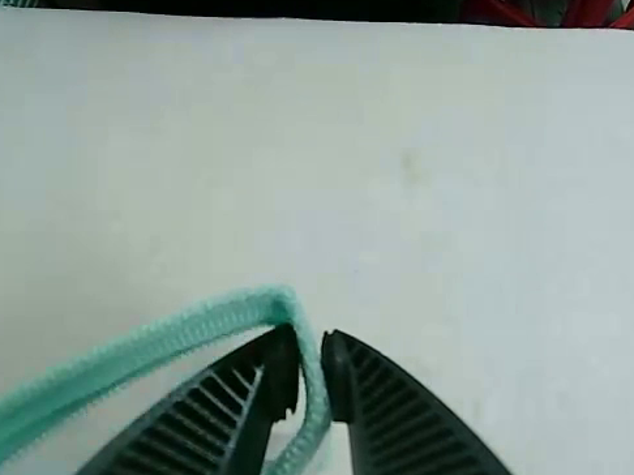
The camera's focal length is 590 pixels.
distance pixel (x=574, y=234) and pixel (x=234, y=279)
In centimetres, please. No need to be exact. 19cm
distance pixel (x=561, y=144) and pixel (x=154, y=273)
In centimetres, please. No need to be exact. 25cm
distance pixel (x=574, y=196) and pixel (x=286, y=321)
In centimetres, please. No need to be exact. 25cm
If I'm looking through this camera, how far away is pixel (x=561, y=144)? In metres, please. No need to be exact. 0.35m
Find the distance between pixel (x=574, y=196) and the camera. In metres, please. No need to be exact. 0.34m
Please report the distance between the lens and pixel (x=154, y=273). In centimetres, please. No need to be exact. 33cm
